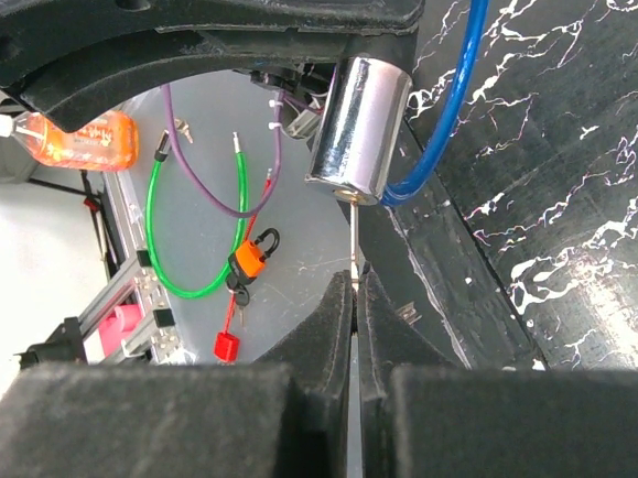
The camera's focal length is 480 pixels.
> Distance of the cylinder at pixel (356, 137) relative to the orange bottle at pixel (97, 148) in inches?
about 30.7 inches
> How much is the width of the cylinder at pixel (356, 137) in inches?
about 0.9 inches
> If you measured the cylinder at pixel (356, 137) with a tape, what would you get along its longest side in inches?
about 1.7 inches
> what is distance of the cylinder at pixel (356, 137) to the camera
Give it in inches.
about 5.5 inches
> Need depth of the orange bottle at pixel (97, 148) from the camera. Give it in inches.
about 30.7 inches
